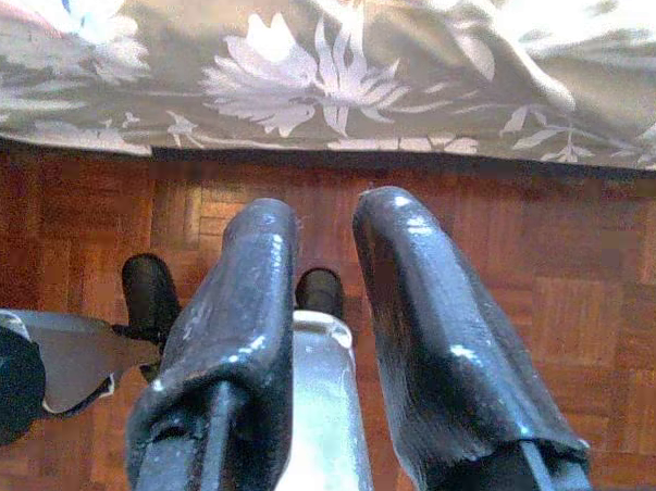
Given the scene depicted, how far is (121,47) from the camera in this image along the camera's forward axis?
11.85 inches

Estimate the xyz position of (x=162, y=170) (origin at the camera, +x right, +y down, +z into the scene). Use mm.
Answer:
(-258, -118, 669)

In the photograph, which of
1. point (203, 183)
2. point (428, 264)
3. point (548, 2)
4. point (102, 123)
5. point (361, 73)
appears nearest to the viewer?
point (428, 264)

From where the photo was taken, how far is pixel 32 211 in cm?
68.2

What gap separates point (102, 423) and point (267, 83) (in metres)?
0.64

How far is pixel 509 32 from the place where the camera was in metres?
0.28

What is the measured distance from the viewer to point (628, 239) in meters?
0.68

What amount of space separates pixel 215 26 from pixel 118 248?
498 millimetres

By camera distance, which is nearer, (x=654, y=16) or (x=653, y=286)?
(x=654, y=16)

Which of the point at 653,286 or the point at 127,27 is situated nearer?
the point at 127,27

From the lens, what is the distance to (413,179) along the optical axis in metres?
0.68

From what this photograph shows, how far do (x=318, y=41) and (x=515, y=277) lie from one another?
536 millimetres

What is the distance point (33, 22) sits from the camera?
10.82 inches

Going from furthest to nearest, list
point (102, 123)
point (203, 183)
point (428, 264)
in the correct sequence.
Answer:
point (203, 183), point (102, 123), point (428, 264)

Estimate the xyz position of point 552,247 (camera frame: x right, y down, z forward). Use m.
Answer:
(0.351, 0.003, 0.686)

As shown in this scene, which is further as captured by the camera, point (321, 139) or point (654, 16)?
point (321, 139)

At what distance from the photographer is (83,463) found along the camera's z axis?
70.7cm

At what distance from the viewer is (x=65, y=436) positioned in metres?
0.70

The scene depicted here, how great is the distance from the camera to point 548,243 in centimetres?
68.5

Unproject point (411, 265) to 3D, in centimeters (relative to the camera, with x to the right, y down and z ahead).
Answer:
(1.3, 0.3, 6.7)

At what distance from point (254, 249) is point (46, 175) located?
75.6 centimetres

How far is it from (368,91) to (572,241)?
49.8 centimetres

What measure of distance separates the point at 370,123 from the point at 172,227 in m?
0.39
